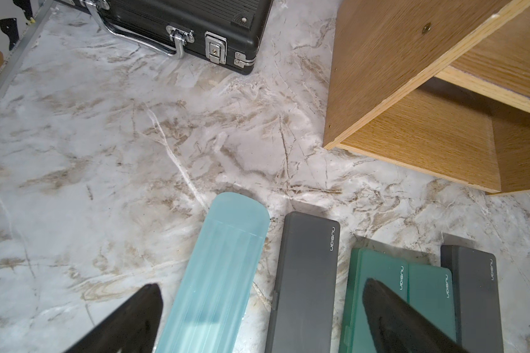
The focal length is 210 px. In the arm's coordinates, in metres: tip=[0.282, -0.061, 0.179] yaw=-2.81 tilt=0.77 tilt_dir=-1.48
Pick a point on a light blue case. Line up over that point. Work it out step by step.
Light blue case: at (213, 294)
Going straight down, the gripper lands at: (231, 259)
Offset right in the image ≈ -0.018 m
Offset up in the image ≈ -0.035 m
Image right, in the arm's axes = (cos(yaw), sin(yaw)) = (cos(-2.81), sin(-2.81)) = (-0.946, -0.326)
Image up, in the arm's axes = (-sin(yaw), cos(yaw)) = (0.326, -0.946)
Move = offset right × image right + offset up × image up = -0.018 × (-0.946, -0.326) + (-0.035) × (0.326, -0.946) = (0.006, 0.039) m
Goal = tip + move = (0.282, -0.061) + (0.006, 0.039) = (0.288, -0.022) m
Length of the move = √(0.006² + 0.039²) = 0.039 m
Lined up to begin with (within 0.02 m)? 0.039 ≥ 0.02, so no
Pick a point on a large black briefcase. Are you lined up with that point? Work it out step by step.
Large black briefcase: at (200, 17)
Going straight down, the gripper lands at: (231, 259)
Offset right in the image ≈ -0.052 m
Offset up in the image ≈ 0.255 m
Image right, in the arm's axes = (cos(yaw), sin(yaw)) = (cos(-2.81), sin(-2.81)) = (-0.946, -0.326)
Image up, in the arm's axes = (-sin(yaw), cos(yaw)) = (0.326, -0.946)
Move = offset right × image right + offset up × image up = -0.052 × (-0.946, -0.326) + 0.255 × (0.326, -0.946) = (0.132, -0.224) m
Goal = tip + move = (0.282, -0.061) + (0.132, -0.224) = (0.414, -0.285) m
Length of the move = √(0.132² + (-0.224)²) = 0.260 m
Lined up (within 0.02 m)? 0.260 ≥ 0.02, so no
